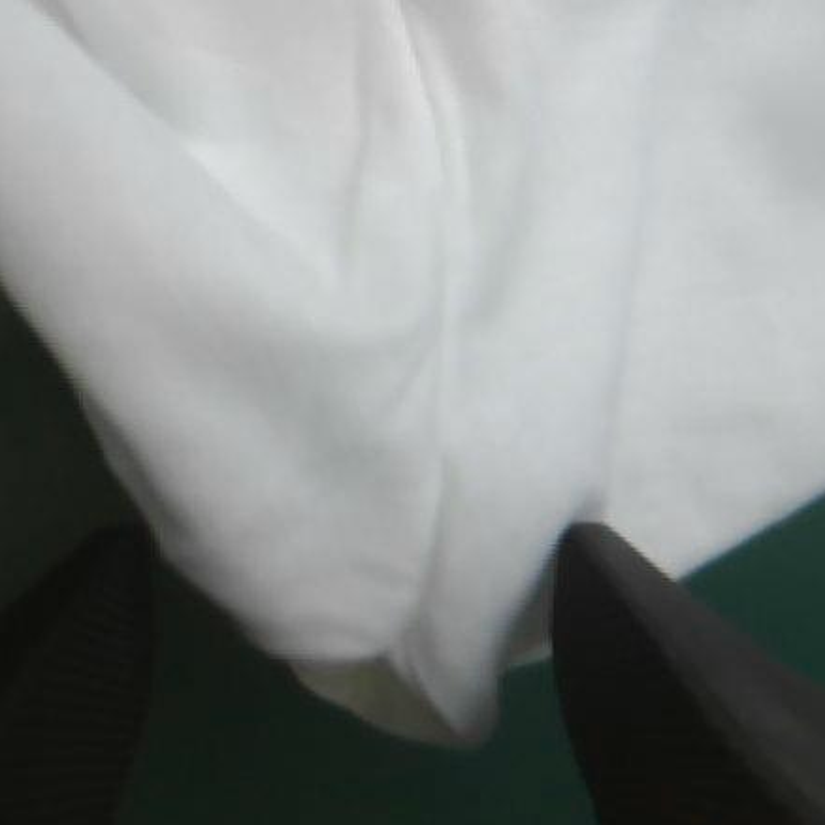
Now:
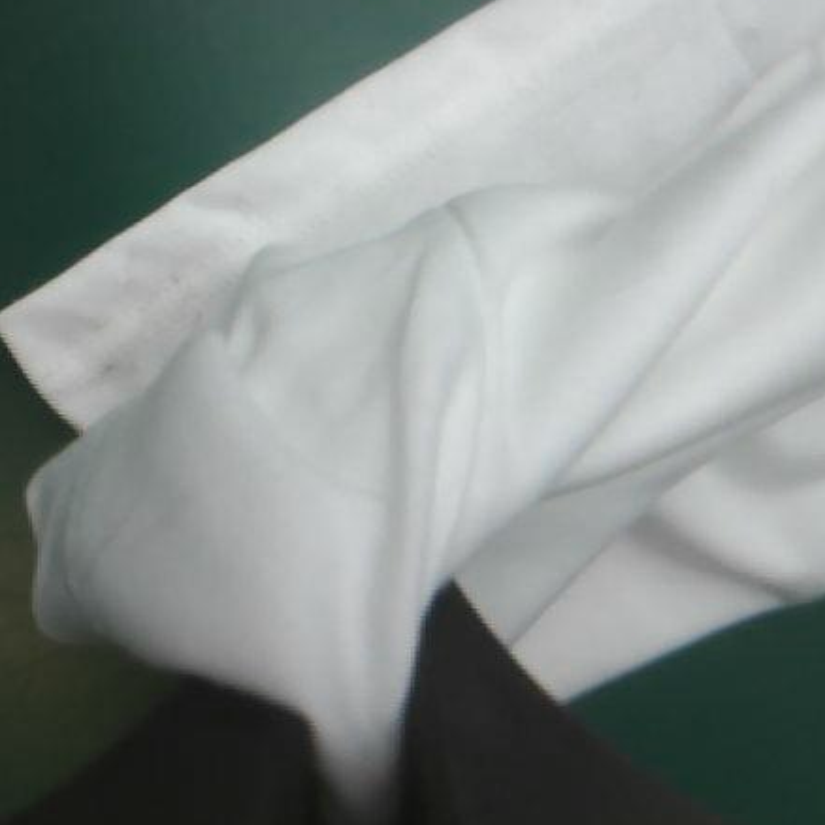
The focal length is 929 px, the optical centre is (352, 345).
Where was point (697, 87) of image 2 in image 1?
out of view
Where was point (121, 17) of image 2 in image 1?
out of view
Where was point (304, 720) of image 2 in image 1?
on the gripper
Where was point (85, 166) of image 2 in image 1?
out of view
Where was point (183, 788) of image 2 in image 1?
on the gripper
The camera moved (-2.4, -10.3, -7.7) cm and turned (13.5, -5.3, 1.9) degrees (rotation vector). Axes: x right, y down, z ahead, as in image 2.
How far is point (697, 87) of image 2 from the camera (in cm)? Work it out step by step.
Same point in image 1: out of view, so can't triangulate
Estimated depth ≈ 19.8 cm
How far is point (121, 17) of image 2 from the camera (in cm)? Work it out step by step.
Same point in image 1: out of view, so can't triangulate
Estimated depth ≈ 19.7 cm
